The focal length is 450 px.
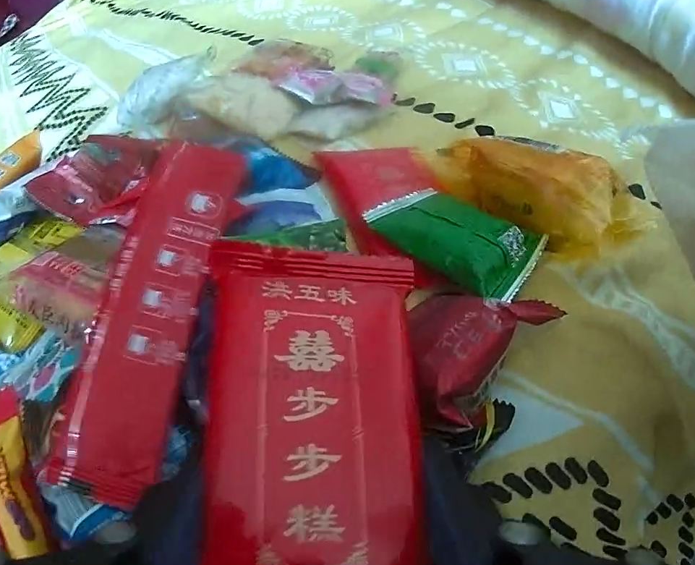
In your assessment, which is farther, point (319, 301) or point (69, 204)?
point (69, 204)

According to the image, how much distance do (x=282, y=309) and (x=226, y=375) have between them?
2.5 centimetres

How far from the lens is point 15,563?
0.183 ft

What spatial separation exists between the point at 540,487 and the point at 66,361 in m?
0.152

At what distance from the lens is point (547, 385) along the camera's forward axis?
0.137m

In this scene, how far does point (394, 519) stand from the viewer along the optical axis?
0.092 m

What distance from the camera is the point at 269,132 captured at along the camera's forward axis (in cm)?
27.0

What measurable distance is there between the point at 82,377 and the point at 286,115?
22.6 centimetres

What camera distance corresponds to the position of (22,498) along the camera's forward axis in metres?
0.086

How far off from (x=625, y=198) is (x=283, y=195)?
7.27 inches

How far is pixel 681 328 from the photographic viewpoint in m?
0.157

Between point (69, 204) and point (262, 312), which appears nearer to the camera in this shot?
point (262, 312)

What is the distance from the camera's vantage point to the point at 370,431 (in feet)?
0.346

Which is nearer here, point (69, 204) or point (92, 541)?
point (92, 541)

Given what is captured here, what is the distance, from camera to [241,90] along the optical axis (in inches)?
11.10

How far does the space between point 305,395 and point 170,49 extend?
473mm

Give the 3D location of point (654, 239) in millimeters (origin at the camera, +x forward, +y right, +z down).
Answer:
(189, 159, -28)

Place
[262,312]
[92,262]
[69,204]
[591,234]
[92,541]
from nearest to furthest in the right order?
[92,541]
[262,312]
[92,262]
[591,234]
[69,204]

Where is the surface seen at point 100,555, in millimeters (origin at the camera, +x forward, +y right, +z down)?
(58, -43, 47)

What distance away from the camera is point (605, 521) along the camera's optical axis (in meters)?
0.103

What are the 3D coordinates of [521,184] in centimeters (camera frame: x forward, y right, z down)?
(18.6, 7.8, -4.5)

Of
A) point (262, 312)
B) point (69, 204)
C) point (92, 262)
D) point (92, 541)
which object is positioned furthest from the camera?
point (69, 204)

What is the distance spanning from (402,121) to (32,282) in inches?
9.59
